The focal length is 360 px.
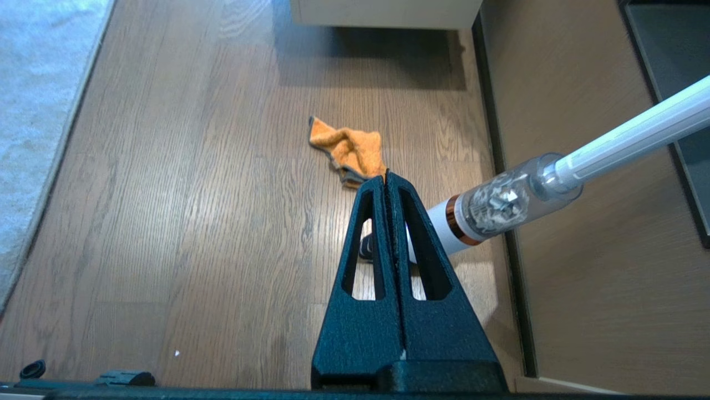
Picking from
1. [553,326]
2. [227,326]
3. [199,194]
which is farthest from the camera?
[199,194]

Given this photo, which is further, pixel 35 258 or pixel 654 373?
pixel 35 258

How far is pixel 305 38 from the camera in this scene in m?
0.87

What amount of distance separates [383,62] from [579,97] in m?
0.48

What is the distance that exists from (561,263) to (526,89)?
0.30 meters

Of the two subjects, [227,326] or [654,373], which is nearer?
[654,373]

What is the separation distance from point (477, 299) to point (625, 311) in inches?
10.69

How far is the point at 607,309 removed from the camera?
0.42 metres

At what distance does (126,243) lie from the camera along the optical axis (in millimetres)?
667

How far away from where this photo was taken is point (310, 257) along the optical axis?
668 mm

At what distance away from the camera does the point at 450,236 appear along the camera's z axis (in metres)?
0.48

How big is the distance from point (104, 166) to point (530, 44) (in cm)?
84.7

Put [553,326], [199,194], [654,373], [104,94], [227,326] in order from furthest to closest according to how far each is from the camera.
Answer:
[104,94] → [199,194] → [227,326] → [553,326] → [654,373]

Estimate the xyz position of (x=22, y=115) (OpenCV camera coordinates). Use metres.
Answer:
(-0.706, -0.177, 0.750)

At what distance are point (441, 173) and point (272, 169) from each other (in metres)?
0.35

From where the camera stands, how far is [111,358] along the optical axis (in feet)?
1.95

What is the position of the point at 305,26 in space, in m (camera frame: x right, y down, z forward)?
(-0.124, -0.427, 0.881)

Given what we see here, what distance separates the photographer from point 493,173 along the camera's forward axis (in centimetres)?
75.4

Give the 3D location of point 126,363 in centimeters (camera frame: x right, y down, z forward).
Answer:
(-38.6, 27.4, 59.2)

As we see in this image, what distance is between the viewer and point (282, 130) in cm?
76.9

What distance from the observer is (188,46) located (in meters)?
0.84

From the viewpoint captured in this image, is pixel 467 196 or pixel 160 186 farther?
pixel 160 186

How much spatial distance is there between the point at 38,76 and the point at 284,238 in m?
0.68
